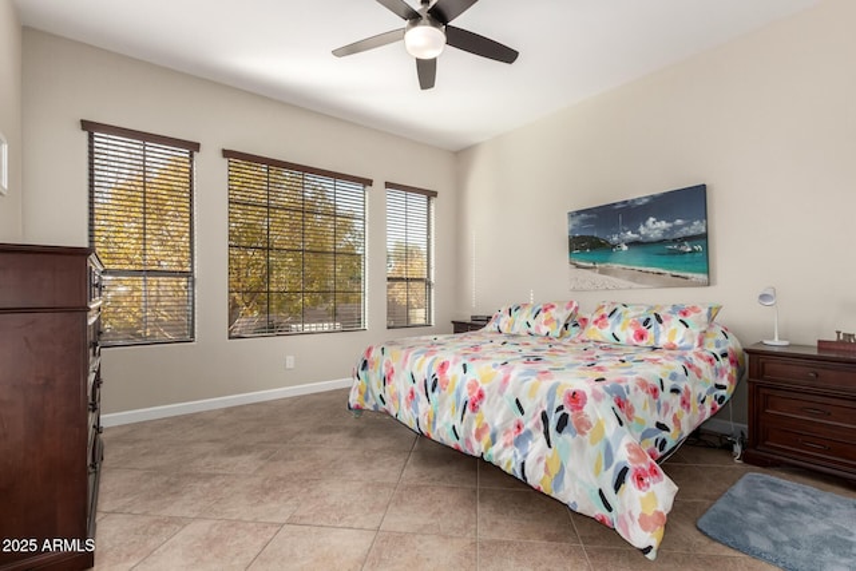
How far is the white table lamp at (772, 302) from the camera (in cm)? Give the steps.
Edges: (765, 288), (780, 346)
Real span ≈ 37.8 cm
Apparent span = √((780 − 765)² + (346 − 288)²) = 60 px
Focal length ≈ 420 px
Distance = focal length × real span / apparent span = 420 × 37.8 / 60 = 264.6 cm
